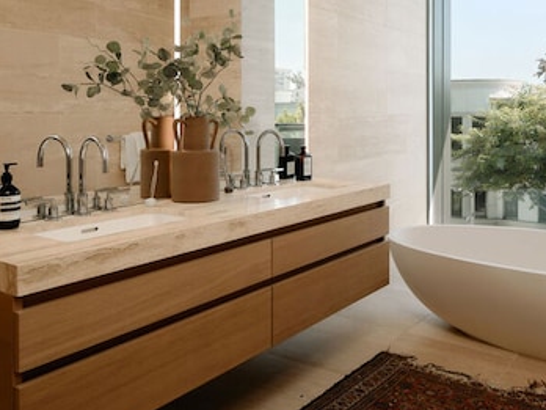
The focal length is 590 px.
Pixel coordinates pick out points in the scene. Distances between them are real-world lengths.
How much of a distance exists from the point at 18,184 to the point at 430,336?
6.92 ft

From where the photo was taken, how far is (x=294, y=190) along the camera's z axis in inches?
111

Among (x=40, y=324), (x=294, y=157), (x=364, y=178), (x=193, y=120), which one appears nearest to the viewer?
(x=40, y=324)

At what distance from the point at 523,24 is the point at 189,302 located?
10.7 ft

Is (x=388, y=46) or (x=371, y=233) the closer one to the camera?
(x=371, y=233)

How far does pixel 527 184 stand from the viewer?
4010mm

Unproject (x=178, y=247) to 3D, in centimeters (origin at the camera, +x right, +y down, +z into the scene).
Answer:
(-29, 13, 189)

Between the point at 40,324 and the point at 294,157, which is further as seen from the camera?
the point at 294,157

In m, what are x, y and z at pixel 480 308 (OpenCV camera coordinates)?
(1.02, 0.51, 2.83)

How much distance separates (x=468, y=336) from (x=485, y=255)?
26.7 inches

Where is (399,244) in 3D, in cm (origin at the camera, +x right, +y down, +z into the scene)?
(68, 21, 311)

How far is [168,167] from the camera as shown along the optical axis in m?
2.51

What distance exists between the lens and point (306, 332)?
10.7 ft

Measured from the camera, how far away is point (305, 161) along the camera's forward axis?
315 centimetres

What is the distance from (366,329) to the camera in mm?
3281

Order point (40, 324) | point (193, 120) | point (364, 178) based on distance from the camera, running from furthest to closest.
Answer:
point (364, 178), point (193, 120), point (40, 324)

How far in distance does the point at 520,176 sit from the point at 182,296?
300cm

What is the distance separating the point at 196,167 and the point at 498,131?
104 inches

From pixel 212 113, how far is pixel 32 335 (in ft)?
3.96

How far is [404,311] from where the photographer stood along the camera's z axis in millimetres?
3515

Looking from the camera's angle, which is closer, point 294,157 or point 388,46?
point 294,157

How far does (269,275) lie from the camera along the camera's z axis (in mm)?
2245

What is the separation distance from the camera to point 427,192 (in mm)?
4528
